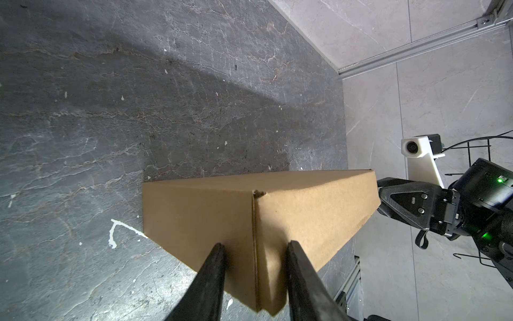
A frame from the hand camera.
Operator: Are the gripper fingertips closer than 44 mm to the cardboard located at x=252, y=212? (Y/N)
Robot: Y
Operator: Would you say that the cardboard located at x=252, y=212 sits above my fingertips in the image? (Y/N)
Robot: Y
